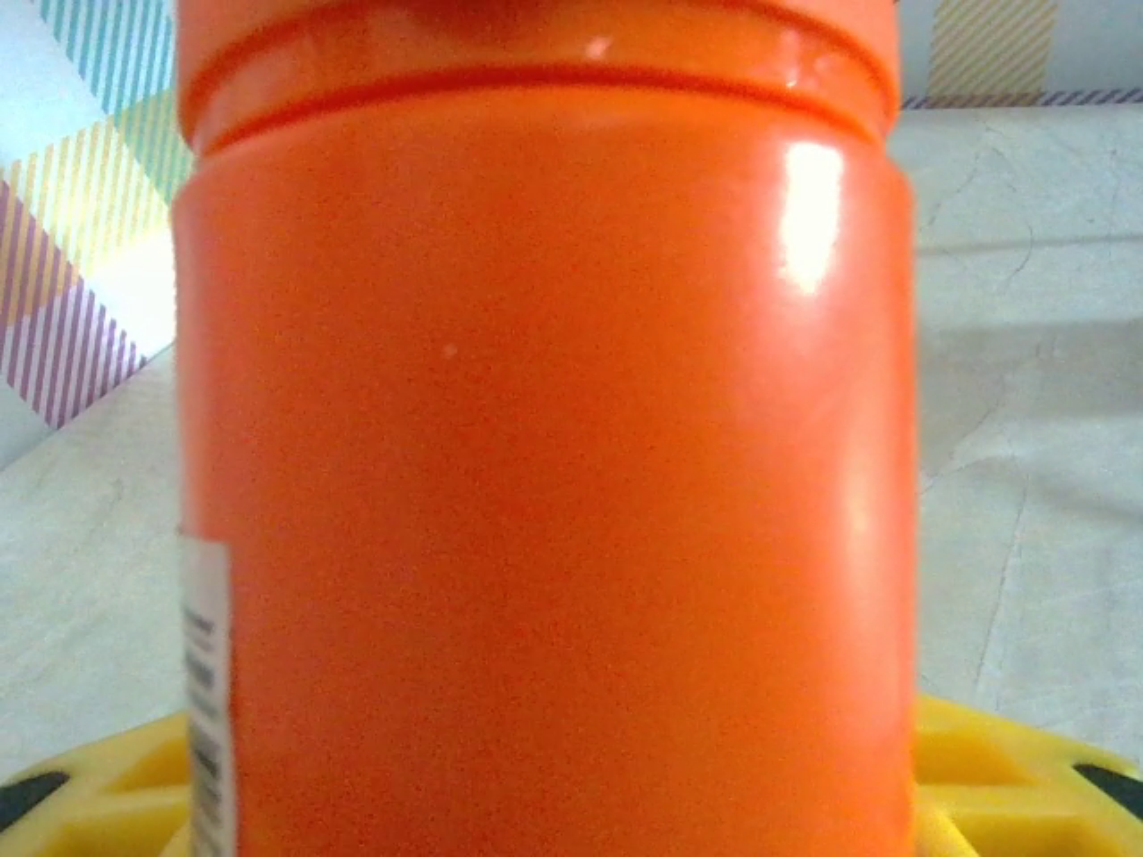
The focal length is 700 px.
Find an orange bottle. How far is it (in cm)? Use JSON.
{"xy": [545, 329], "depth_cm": 4.4}
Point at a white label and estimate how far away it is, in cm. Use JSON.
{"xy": [204, 557], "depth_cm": 5.3}
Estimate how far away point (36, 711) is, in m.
0.334
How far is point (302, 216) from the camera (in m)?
0.047
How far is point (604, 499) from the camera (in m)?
0.045
